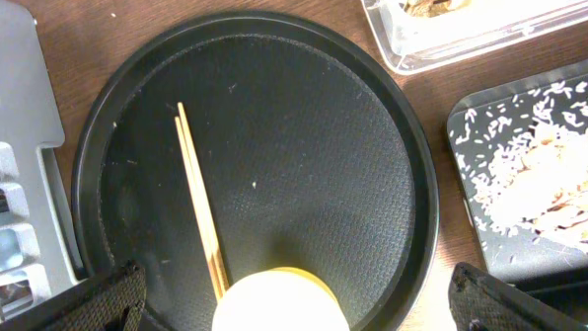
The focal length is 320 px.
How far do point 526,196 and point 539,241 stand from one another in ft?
0.134

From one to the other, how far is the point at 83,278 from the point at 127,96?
0.195 m

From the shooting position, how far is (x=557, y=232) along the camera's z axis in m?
0.262

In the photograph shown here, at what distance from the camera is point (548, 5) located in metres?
0.252

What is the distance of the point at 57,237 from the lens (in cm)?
32.0

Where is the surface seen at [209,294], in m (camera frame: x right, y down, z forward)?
(-0.086, 0.132, 0.329)

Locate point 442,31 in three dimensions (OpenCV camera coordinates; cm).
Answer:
(12.5, -11.3, 26.6)

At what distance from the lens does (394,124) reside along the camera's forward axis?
28.4cm

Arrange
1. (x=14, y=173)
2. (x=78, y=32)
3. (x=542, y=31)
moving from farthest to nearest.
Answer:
(x=78, y=32) → (x=14, y=173) → (x=542, y=31)

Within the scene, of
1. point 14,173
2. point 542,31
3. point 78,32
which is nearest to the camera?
point 542,31

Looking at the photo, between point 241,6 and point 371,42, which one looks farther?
point 241,6

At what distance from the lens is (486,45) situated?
0.881 ft

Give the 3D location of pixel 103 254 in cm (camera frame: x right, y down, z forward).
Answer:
(-20.6, 9.6, 34.6)

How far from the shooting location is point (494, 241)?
0.274 metres

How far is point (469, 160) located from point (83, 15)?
0.425m

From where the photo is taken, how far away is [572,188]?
25.5 centimetres

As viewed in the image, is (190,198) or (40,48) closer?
(190,198)

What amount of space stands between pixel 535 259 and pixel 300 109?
24.0 cm

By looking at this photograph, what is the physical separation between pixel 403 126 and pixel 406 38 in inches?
3.01

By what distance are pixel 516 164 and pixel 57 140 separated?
45.4 cm

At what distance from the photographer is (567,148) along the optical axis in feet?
0.845

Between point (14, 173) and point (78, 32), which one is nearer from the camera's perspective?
point (14, 173)

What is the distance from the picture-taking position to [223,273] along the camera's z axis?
324 millimetres
